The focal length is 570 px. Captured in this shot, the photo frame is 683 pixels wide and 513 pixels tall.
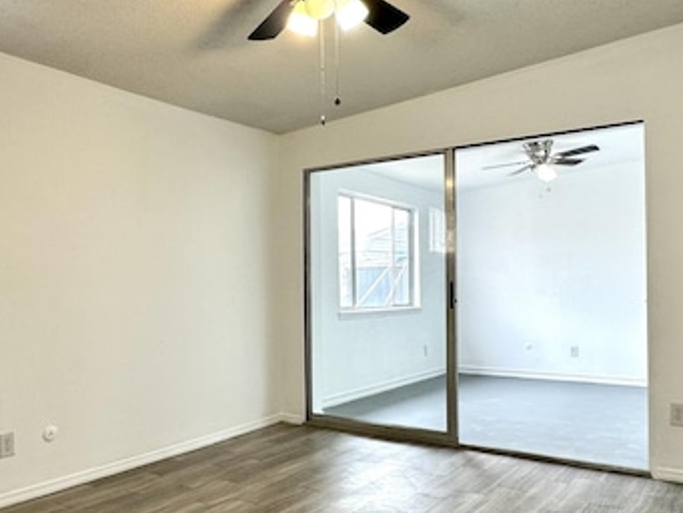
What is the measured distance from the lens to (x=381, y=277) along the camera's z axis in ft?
16.0

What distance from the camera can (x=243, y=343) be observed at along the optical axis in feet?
15.4

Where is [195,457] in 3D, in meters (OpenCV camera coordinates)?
(-1.04, 1.43, 3.96)

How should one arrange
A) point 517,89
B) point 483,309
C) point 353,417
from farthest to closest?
1. point 483,309
2. point 353,417
3. point 517,89

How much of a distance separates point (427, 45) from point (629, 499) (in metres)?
2.80

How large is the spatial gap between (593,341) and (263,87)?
15.9 ft

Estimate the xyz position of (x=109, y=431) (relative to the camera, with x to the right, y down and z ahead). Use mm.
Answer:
(-1528, 1152, 3627)

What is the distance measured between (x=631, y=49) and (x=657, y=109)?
0.41 metres

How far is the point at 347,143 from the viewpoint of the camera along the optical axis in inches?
189

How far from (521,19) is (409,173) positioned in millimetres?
1610

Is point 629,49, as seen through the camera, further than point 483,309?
No

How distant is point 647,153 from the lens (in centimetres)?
361

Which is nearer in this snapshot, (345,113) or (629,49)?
(629,49)

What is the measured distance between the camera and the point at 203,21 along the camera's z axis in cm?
297

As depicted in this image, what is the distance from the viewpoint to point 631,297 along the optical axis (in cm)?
648

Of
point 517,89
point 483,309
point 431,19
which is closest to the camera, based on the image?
point 431,19

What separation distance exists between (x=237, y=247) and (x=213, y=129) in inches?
38.0

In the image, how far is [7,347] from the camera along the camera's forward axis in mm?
3113

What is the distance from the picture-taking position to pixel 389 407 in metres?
4.81

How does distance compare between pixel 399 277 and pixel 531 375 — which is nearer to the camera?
pixel 399 277

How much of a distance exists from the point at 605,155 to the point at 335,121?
3.07 m

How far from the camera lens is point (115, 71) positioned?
354cm

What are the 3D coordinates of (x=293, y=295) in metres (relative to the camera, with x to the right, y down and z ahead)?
(-0.44, 0.35, 5.02)
